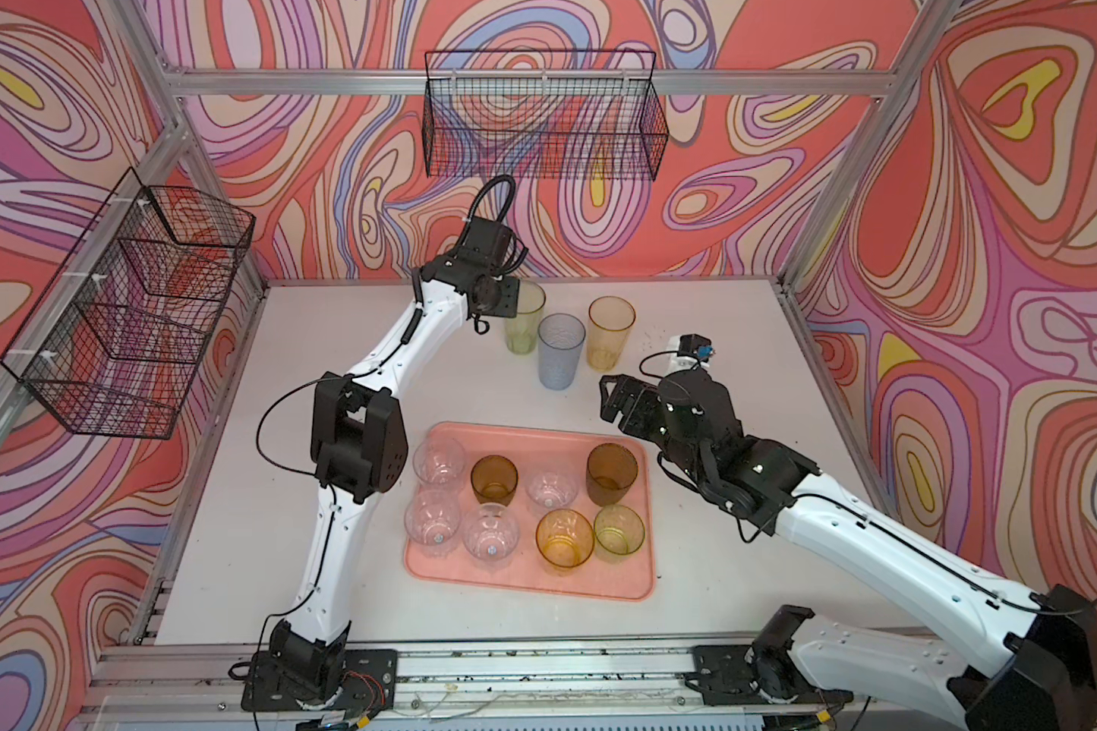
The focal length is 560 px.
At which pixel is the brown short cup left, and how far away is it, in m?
(494, 475), 0.872 m
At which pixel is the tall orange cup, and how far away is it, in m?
(610, 318), 0.989 m
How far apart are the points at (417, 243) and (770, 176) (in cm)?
72.1
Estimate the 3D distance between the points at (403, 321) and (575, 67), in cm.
56.3
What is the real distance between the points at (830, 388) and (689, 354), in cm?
61.9
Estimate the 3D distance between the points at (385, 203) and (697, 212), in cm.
63.8
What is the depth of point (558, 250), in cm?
122.0
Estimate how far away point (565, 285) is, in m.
1.268
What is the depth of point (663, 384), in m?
0.605
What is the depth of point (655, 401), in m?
0.693
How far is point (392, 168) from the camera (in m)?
1.064
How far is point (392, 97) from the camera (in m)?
0.960
